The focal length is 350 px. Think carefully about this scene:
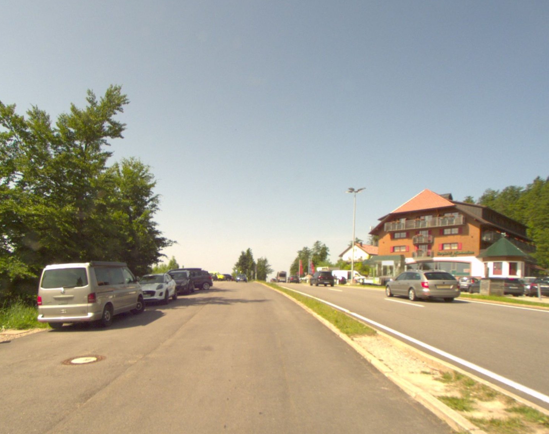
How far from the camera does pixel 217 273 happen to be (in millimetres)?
69875

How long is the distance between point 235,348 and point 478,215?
74780 millimetres

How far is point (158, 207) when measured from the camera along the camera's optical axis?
24.0 meters

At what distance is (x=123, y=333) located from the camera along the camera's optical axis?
890 centimetres

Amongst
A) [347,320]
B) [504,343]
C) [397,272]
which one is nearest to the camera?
[504,343]

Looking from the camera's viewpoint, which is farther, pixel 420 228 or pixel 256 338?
pixel 420 228

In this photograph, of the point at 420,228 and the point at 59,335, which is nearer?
the point at 59,335

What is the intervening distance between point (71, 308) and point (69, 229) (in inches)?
197

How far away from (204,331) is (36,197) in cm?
928

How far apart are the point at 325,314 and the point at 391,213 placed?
7167 centimetres

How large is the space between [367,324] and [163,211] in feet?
58.6

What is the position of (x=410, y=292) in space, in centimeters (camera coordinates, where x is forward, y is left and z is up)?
(1746, -616, -363)

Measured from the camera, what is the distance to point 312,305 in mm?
13748

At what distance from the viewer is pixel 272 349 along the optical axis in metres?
7.19

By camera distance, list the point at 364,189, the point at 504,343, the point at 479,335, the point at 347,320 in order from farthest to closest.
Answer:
the point at 364,189
the point at 347,320
the point at 479,335
the point at 504,343

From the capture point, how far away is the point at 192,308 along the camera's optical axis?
47.6ft

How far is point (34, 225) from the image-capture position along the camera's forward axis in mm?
11857

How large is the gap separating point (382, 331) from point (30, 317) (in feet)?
35.7

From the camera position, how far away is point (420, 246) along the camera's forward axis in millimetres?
77560

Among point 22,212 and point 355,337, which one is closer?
point 355,337

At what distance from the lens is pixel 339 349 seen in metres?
7.35

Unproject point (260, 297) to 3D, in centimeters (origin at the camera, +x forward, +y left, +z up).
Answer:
(1978, 87, -461)

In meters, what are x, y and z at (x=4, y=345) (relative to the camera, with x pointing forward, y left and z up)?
(7.48, 6.97, -3.21)
